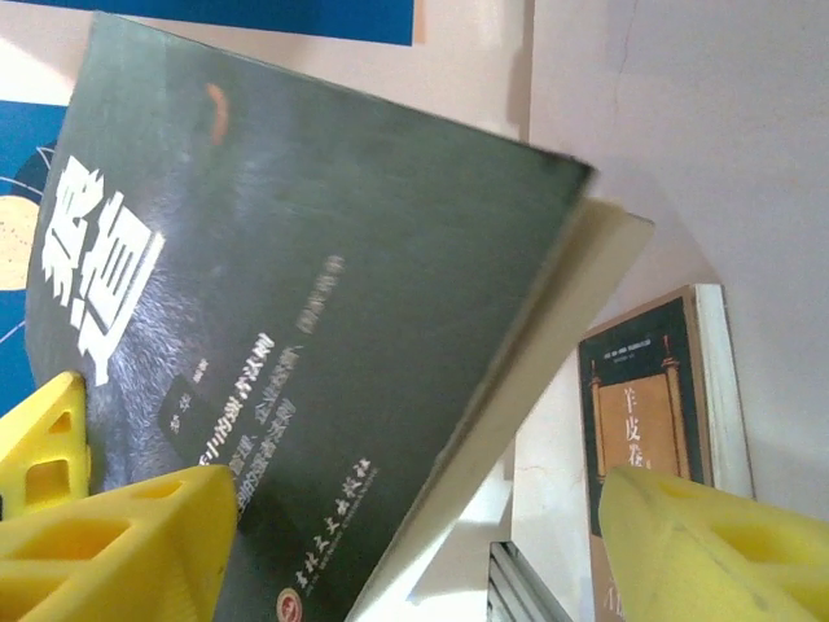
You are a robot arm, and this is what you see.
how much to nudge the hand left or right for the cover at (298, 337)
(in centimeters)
2.2 centimetres left

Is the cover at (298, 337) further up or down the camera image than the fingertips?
up

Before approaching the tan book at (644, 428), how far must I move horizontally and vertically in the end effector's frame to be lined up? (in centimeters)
13.6 centimetres right and 12.6 centimetres down

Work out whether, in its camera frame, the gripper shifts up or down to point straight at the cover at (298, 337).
up

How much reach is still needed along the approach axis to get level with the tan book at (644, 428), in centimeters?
17.1 centimetres

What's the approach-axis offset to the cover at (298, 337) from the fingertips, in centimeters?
1.1 centimetres

